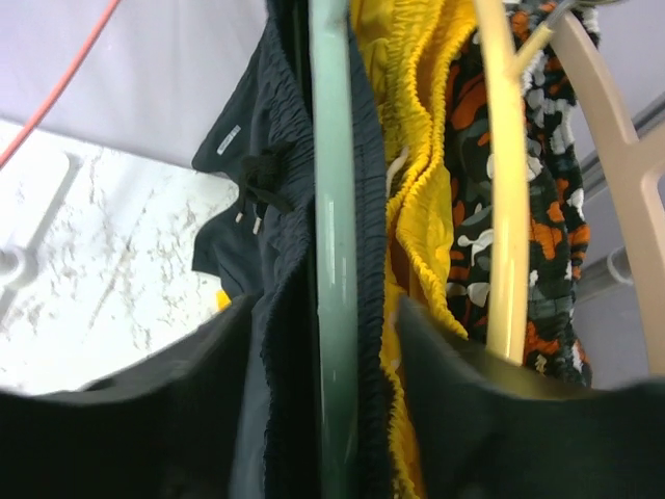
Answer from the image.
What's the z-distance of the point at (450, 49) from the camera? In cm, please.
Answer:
21.9 cm
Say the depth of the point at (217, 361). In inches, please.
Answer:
3.9 in
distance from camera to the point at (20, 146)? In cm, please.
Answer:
61.1 cm
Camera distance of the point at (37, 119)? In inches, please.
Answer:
23.9 in
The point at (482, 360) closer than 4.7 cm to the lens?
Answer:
no
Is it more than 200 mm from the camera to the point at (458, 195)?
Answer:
yes
